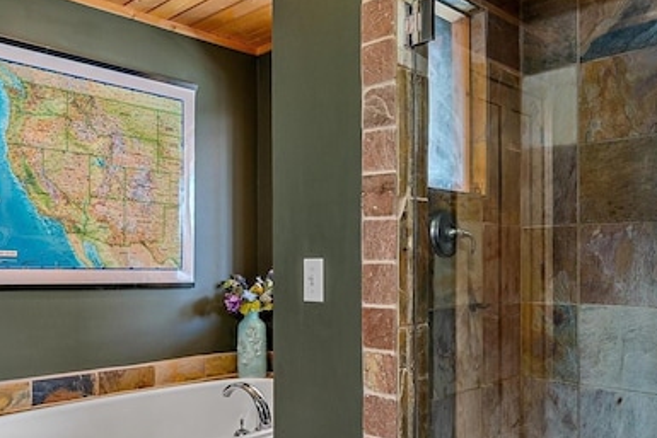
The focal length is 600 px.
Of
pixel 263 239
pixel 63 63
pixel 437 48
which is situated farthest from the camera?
pixel 263 239

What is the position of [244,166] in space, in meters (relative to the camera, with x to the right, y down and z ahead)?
(-0.48, -0.30, 3.48)

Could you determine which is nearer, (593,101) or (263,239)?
(593,101)

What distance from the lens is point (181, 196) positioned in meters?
3.17

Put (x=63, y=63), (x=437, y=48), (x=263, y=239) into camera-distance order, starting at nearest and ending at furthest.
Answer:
(x=437, y=48)
(x=63, y=63)
(x=263, y=239)

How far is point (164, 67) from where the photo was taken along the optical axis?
3.18m

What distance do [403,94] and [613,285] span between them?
0.82 metres

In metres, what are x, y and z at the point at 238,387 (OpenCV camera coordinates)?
(-0.42, 0.79, 2.75)

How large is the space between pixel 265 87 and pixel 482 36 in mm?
1987

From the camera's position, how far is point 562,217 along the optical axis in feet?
5.81

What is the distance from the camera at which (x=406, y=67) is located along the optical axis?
4.73ft

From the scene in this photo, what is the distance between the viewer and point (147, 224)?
9.91ft

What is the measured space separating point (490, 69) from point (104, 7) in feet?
6.71

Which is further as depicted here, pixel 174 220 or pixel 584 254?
pixel 174 220

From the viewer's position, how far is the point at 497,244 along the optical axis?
170cm

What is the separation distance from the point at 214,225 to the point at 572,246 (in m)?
2.06

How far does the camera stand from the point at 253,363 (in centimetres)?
319

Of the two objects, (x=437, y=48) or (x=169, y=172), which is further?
(x=169, y=172)

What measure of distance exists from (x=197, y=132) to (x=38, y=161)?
0.85 metres

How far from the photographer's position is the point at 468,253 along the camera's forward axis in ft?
5.30

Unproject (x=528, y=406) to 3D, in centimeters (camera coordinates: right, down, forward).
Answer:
(59, 56, 173)

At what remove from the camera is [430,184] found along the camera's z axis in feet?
4.92

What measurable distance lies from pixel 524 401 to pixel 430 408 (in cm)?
43
